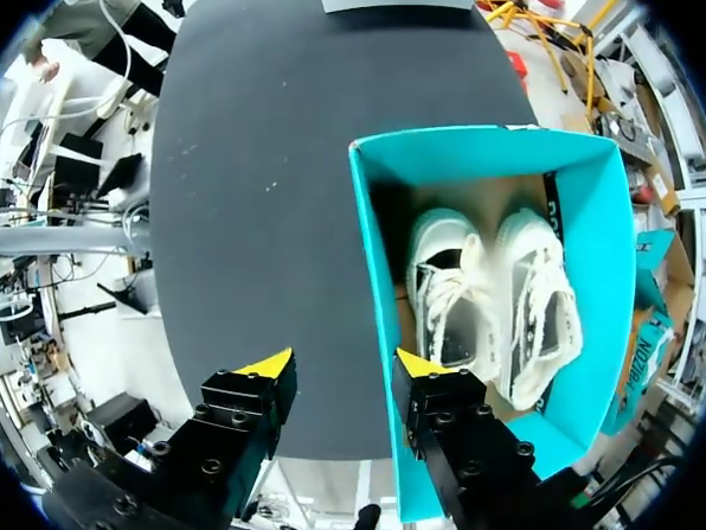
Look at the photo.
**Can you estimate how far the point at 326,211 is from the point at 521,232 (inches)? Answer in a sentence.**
The actual distance between the point at 521,232 and the point at 326,211 is close to 9.4 in.

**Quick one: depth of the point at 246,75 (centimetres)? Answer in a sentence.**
The estimated depth of the point at 246,75 from the camera is 30.2 cm.

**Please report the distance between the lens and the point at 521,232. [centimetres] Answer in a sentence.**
From the viewpoint of this photo, the point at 521,232 is 23.6 cm away.

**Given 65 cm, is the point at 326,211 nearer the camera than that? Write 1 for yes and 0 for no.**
1

